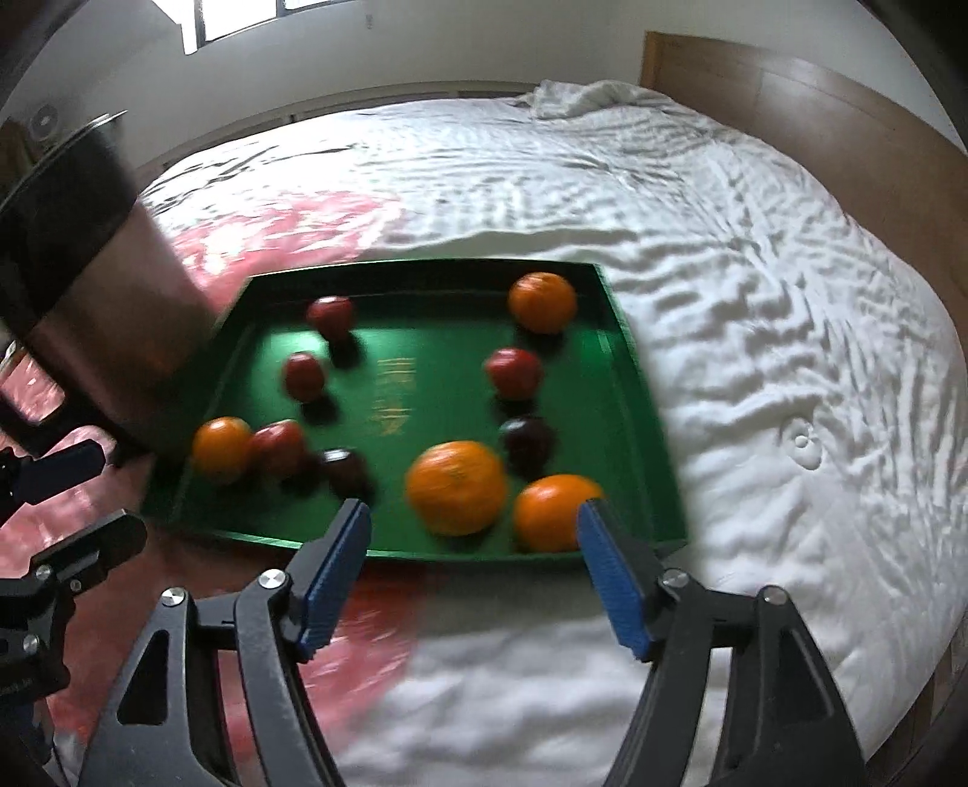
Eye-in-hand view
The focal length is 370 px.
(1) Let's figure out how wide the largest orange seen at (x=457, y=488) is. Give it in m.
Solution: about 0.047 m
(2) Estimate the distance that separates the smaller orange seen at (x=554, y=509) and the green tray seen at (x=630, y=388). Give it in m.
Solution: about 0.106 m
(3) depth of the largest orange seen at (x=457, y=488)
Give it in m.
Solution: about 0.159 m
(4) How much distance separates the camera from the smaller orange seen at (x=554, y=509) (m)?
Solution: about 0.157 m
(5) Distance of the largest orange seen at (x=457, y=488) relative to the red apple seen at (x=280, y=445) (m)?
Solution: about 0.100 m
